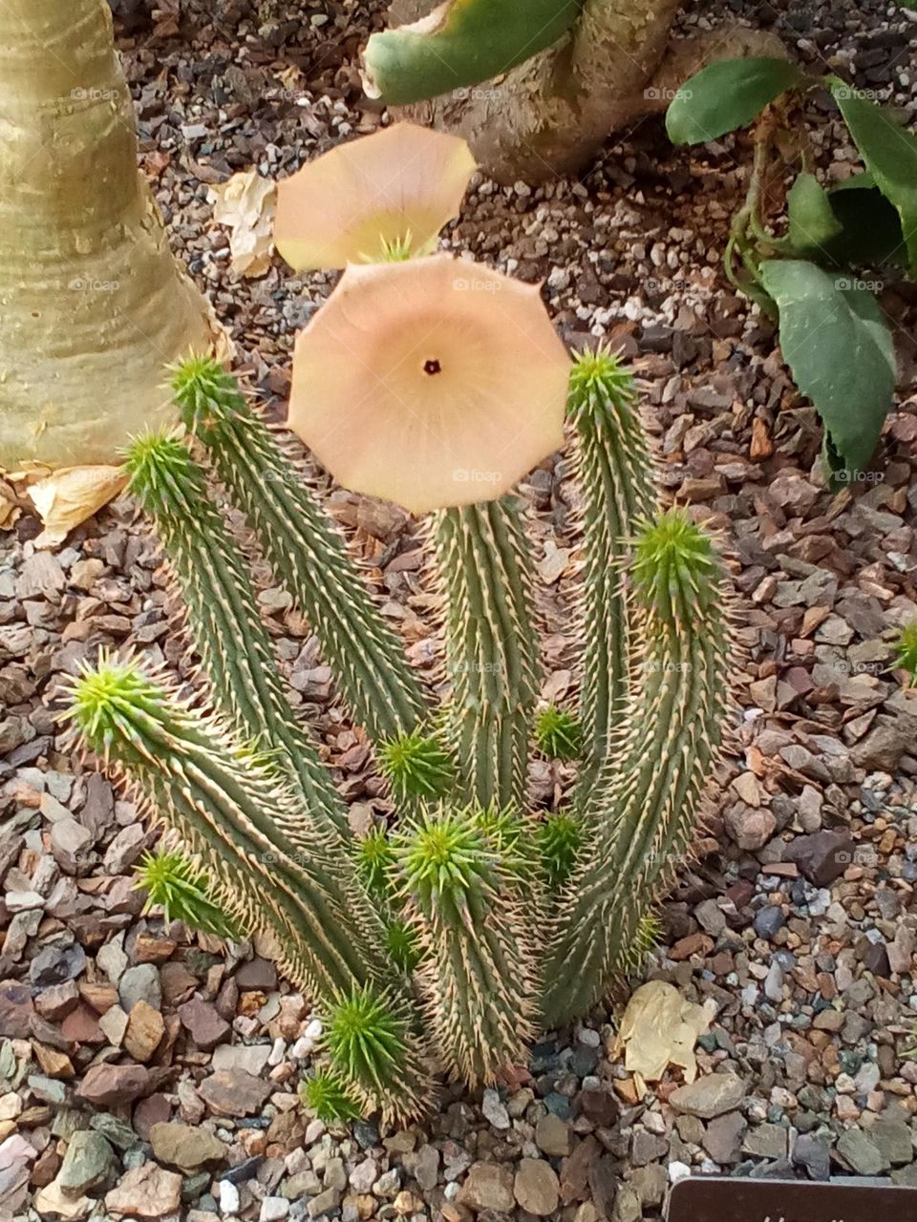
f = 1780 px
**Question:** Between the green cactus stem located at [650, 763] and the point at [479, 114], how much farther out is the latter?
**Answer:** 14.6 inches.

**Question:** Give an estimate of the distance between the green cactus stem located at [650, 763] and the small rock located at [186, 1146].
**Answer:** 8.0 inches.

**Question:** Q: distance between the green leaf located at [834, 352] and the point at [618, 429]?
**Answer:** 8.8 inches.

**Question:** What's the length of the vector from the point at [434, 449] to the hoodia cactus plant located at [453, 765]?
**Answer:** 7.1 inches.

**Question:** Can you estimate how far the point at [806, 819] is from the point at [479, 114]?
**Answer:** 16.2 inches.

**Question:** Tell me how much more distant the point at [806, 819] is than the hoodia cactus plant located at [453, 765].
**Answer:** 4.0 inches.

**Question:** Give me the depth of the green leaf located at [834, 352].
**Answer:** 27.7 inches.

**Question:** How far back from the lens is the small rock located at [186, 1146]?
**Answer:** 22.7 inches.

